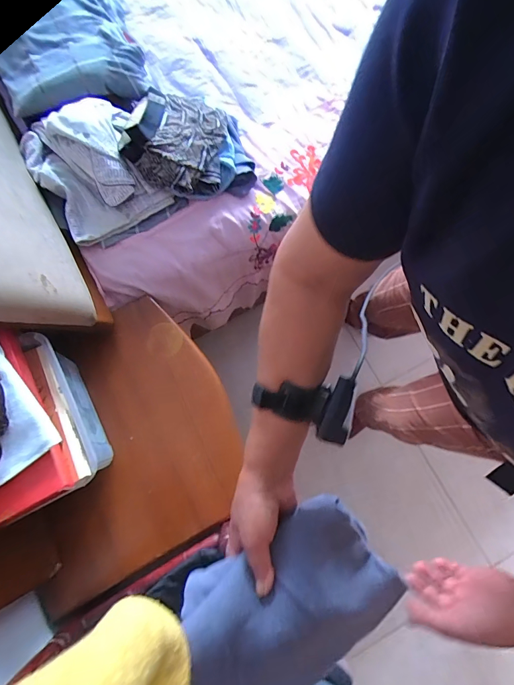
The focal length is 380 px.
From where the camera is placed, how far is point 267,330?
1.264 feet

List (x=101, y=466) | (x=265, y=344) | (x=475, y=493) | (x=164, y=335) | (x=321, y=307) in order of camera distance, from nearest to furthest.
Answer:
(x=321, y=307) < (x=265, y=344) < (x=101, y=466) < (x=164, y=335) < (x=475, y=493)

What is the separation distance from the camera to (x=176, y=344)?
28.92 inches

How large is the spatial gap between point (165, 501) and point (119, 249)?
1.576 ft

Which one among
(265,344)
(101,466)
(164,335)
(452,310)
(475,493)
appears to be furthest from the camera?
(475,493)

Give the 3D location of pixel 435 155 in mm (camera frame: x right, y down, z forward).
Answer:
(83, -87, 178)

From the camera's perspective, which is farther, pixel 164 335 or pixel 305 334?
pixel 164 335

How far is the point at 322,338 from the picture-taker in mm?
362

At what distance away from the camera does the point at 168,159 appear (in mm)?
717

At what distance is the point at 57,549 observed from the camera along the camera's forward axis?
25.57 inches

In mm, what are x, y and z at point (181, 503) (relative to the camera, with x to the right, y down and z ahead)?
(-133, 283, 671)

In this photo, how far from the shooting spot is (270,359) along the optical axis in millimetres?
384

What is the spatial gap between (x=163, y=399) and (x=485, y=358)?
1.914 feet

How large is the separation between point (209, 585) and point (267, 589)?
0.064 metres

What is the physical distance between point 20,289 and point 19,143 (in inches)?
17.47

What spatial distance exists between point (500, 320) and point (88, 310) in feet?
2.012

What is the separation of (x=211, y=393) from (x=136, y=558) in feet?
1.008

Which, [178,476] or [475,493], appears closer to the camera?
[178,476]

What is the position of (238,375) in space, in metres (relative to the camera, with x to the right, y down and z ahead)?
(-0.060, 0.106, 1.201)

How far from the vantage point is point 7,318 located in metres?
0.543

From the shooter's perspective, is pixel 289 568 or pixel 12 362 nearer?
pixel 289 568

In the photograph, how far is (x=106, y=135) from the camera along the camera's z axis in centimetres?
70.8

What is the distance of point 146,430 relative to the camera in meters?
0.698
